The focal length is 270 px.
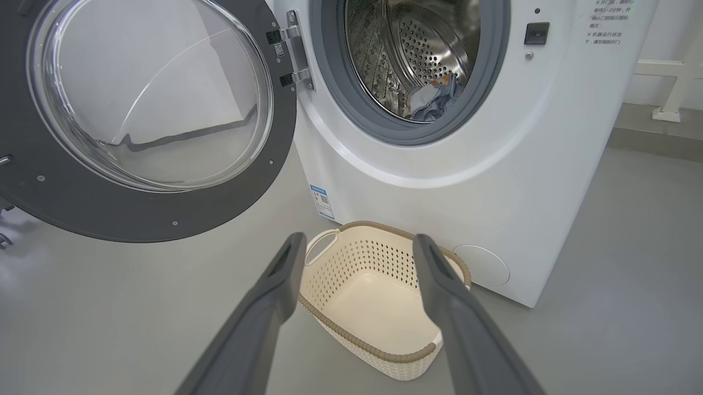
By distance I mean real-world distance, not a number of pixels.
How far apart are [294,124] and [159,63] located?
238mm

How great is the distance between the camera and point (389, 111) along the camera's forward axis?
553mm

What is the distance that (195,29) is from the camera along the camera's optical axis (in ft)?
1.259

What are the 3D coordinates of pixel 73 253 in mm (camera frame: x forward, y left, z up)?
(906, 978, -204)

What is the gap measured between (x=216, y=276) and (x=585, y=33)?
32.02 inches

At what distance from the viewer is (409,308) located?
0.529 metres

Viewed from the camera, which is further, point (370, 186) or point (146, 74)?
point (370, 186)

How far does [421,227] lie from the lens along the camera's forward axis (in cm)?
53.1

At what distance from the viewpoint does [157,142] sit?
40.1cm

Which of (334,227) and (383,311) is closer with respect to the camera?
(383,311)

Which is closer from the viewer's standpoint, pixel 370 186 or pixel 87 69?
pixel 87 69

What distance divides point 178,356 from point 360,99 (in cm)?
62.9

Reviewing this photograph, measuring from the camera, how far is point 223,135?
18.45 inches

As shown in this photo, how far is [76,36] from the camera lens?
0.308 meters

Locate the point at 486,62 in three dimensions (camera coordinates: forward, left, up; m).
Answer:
(0.319, -0.164, 0.160)

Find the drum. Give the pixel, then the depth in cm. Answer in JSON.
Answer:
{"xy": [428, 44], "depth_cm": 62.1}

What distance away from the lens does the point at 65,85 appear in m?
0.317

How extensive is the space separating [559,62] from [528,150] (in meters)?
0.101
